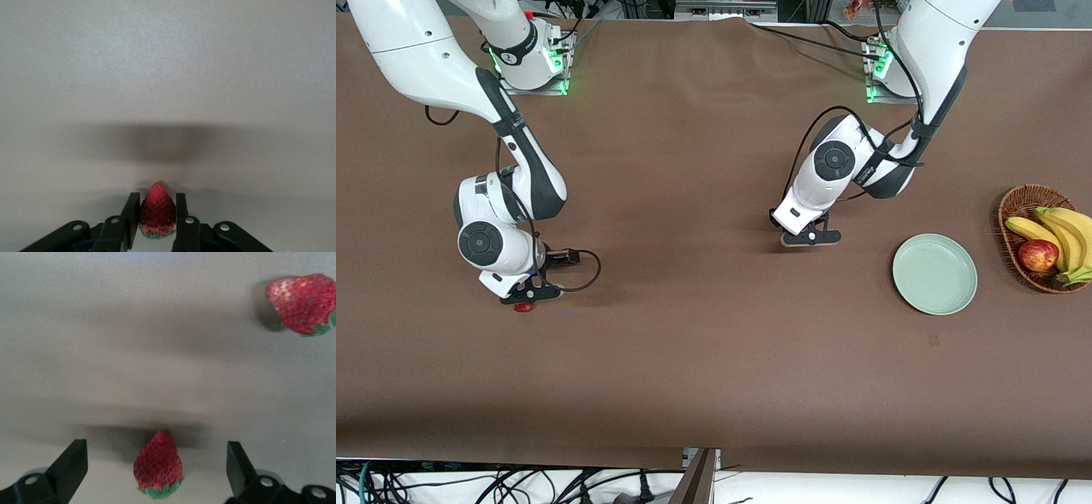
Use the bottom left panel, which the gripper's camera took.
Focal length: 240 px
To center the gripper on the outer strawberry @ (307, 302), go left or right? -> Right.
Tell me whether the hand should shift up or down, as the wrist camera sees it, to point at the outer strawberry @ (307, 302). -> Up.
